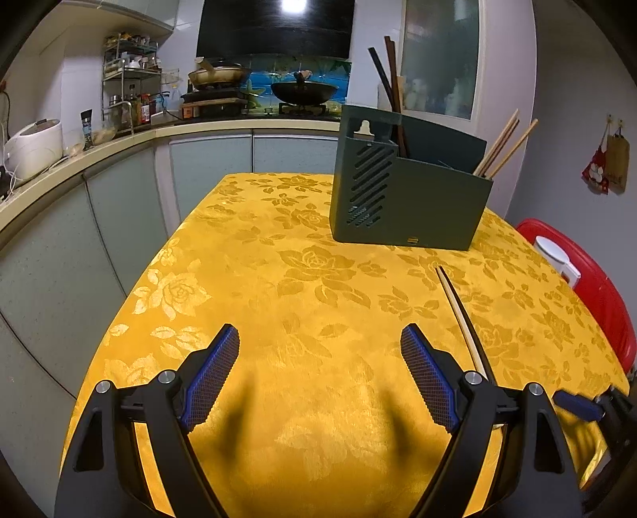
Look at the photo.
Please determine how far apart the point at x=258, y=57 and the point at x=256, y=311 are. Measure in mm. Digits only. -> 1503
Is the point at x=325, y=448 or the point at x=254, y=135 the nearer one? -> point at x=325, y=448
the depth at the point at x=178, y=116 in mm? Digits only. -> 1011
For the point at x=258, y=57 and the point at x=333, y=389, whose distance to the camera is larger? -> point at x=258, y=57
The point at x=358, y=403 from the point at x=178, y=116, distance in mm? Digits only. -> 1483
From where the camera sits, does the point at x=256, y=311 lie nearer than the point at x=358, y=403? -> No.
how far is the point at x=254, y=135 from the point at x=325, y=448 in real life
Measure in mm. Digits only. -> 975
